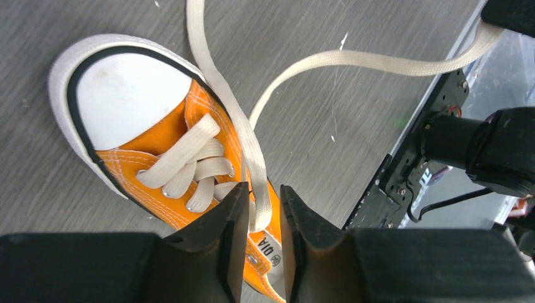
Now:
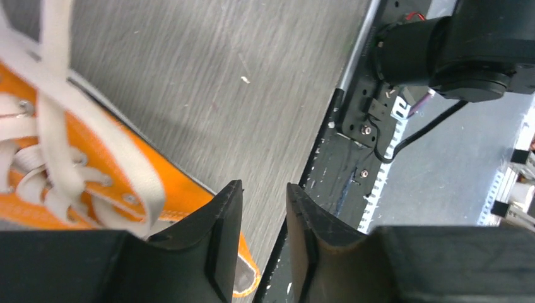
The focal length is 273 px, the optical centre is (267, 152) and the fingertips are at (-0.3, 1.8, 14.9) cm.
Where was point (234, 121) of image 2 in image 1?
[317, 169]
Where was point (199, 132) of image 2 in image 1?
[292, 174]
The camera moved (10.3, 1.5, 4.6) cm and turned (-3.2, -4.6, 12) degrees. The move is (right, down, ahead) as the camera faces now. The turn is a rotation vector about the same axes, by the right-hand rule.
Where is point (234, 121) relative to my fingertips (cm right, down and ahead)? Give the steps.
In image 1: (317, 169)
Lens distortion: small
Without the rotation = (317, 169) rotated by (3.2, 4.6, -12) degrees = (341, 141)
Shift in x = 341 - 234 = 107 px
Pixels from centre = 341 - 267 = 74 px
Depth = (focal length * move right - pixels from centre * move ahead) / shift = (273 * 10.3 - 74 * 4.6) / 107 = (2811.9 - 340.4) / 107 = 2471.5 / 107 = 23.1 cm
Right of the camera = (x - centre x) * depth / focal length = (234 - 267) * 23.1 / 273 = -2.8 cm
Down from the camera = (y - centre y) * depth / focal length = (121 - 152) * 23.1 / 273 = -2.6 cm
From the fingertips = (right, down, depth) - fingertips = (-2.8, -2.6, 23.1) - (-0.3, 1.8, 14.9) = (-2.5, -4.4, 8.2) cm
If I closed now, would that point be between the fingertips? no
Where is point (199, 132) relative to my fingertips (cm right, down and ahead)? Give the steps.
In image 1: (292, 174)
Lens distortion: small
Without the rotation = (292, 174) rotated by (3.2, 4.6, -12) degrees = (317, 151)
Shift in x = 317 - 199 = 118 px
Pixels from centre = 317 - 267 = 50 px
Depth = (focal length * move right - pixels from centre * move ahead) / shift = (273 * 10.3 - 50 * 4.6) / 118 = (2811.9 - 230) / 118 = 2581.9 / 118 = 21.9 cm
Right of the camera = (x - centre x) * depth / focal length = (199 - 267) * 21.9 / 273 = -5.5 cm
Down from the camera = (y - centre y) * depth / focal length = (132 - 152) * 21.9 / 273 = -1.6 cm
From the fingertips = (right, down, depth) - fingertips = (-5.5, -1.6, 21.9) - (-0.3, 1.8, 14.9) = (-5.2, -3.4, 7.0) cm
If I closed now, would that point be between the fingertips? no
